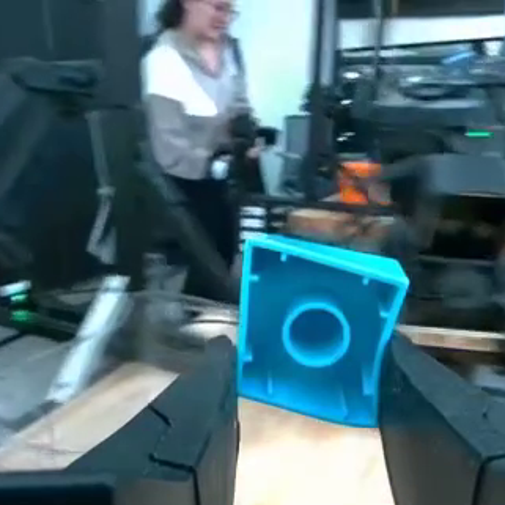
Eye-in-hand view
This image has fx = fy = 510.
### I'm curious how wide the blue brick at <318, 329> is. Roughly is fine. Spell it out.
One inch

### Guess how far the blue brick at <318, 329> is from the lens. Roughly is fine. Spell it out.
Four inches

